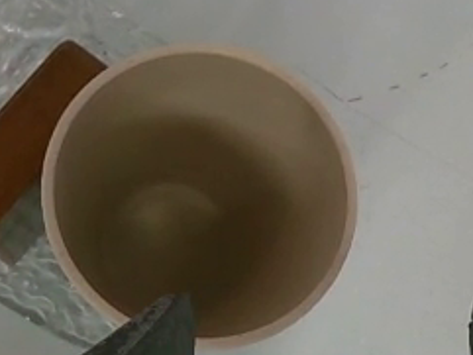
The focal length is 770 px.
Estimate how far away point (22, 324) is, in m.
0.28
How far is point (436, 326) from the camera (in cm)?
32.8
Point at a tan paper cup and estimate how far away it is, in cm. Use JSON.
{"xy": [199, 171], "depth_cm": 28.2}
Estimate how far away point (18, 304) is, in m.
0.28
